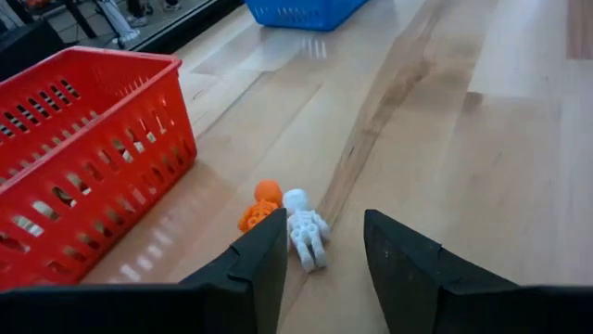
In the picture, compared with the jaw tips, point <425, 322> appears lower.
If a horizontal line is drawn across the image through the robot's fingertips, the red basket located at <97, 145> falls above it.
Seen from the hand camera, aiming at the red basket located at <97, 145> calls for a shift up.
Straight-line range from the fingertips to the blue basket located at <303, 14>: 0.215 metres.
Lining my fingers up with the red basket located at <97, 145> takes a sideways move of 0.091 metres left.
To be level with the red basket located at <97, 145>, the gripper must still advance 0.019 metres.
